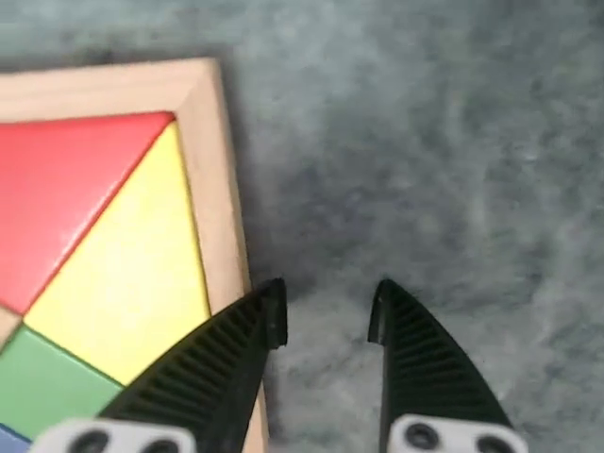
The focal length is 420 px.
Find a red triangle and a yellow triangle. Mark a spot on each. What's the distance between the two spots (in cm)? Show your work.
Red triangle: at (63, 169), depth ≈ 10.6 cm
Yellow triangle: at (126, 296), depth ≈ 12.0 cm
Difference across the image ≈ 3.5 cm
Depth difference = 12.0 - 10.6 = 1.4 cm
Straight-line distance = √(difference across the image² + depth difference²) = √(3.5² + 1.4²) = 3.8 cm
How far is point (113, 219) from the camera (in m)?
0.111
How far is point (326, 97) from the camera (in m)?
0.103
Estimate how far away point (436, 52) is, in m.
0.100
